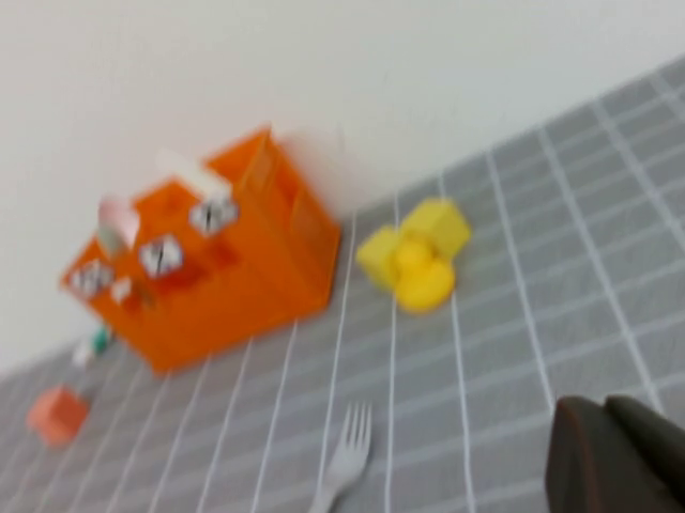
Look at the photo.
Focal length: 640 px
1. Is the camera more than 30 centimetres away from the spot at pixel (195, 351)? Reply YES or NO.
YES
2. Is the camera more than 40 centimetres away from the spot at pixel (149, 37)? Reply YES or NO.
YES
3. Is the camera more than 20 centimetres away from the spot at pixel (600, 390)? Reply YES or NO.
YES
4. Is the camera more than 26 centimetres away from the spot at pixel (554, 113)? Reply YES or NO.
YES
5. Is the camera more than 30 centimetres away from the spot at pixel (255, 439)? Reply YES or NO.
YES
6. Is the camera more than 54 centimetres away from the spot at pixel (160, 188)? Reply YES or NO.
YES
